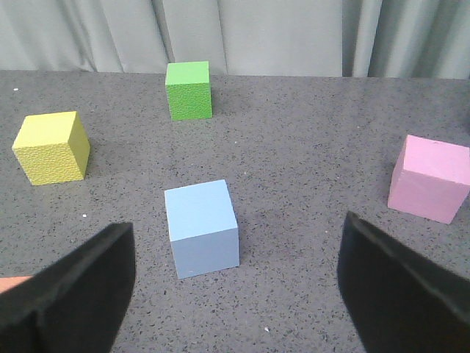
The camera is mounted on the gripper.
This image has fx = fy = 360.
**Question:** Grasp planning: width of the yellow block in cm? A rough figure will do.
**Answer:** 9

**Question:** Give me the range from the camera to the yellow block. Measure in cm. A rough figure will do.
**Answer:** 41

